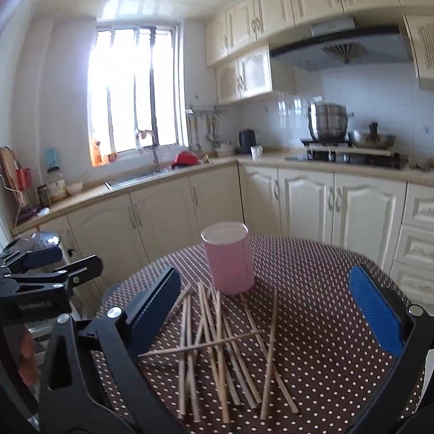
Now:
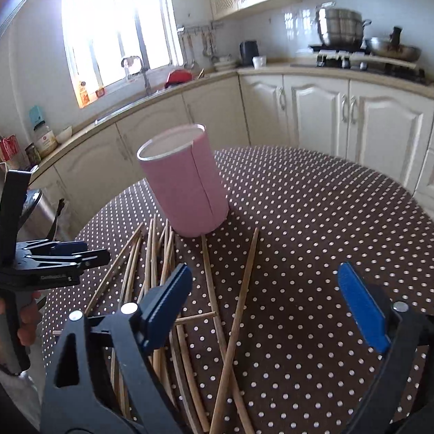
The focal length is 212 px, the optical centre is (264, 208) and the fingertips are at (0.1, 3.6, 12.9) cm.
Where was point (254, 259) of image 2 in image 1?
[277, 306]
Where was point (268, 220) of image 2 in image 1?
[283, 285]
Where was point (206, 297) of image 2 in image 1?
[249, 326]
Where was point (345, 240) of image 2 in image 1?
[340, 298]
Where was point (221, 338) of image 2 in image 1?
[263, 347]
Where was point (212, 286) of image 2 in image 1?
[252, 319]
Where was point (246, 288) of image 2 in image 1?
[275, 321]
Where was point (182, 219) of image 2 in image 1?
[227, 283]
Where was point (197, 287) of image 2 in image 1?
[241, 322]
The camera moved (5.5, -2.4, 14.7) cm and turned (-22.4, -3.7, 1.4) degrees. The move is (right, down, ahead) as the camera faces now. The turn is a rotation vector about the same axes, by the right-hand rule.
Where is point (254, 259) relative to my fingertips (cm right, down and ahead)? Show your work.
Same point in image 1: (277, 306)
Lens distortion: too large to triangulate
Depth by eye ≈ 20.6 cm
Right of the camera ≈ -1.1 cm
Down from the camera ≈ 5.1 cm
Offset = (right, down, depth) - fingertips = (-1.1, 5.1, 20.6) - (0.1, 3.6, 12.9) = (-1.2, 1.5, 7.7) cm
Would closing now pinch that exact spot? no
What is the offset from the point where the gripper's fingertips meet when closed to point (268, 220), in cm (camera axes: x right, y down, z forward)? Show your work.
Same point in image 1: (283, 285)
Lens distortion: too large to triangulate
Depth by eye ≈ 24.3 cm
Right of the camera = (x - centre x) · depth / focal length = (268 - 264) · 24.3 / 212 = 0.5 cm
Down from the camera = (y - centre y) · depth / focal length = (220 - 208) · 24.3 / 212 = 1.4 cm
Offset = (right, down, depth) - fingertips = (0.5, 1.4, 24.3) - (0.1, 3.6, 12.9) = (0.4, -2.2, 11.4) cm
Would closing now pinch that exact spot? no
